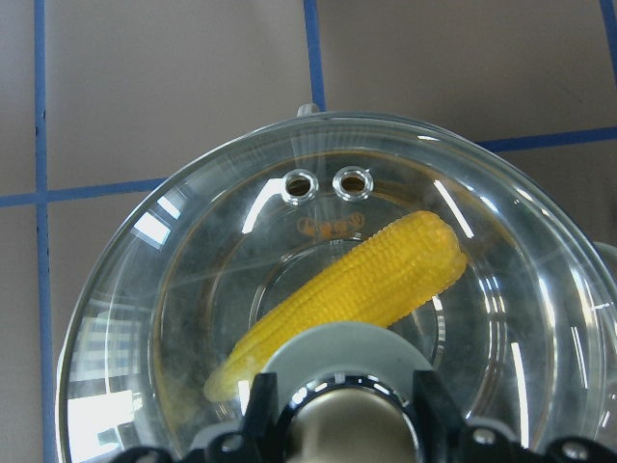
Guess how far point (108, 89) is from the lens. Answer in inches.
Somewhere near 15.2 inches.

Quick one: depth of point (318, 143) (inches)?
Close to 9.3 inches.

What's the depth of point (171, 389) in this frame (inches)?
That's 9.5 inches.

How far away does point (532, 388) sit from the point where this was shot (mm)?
Point (532, 388) sits about 236 millimetres away.

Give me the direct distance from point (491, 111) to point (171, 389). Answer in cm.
Looks like 30.6 centimetres.

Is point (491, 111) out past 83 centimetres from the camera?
nope

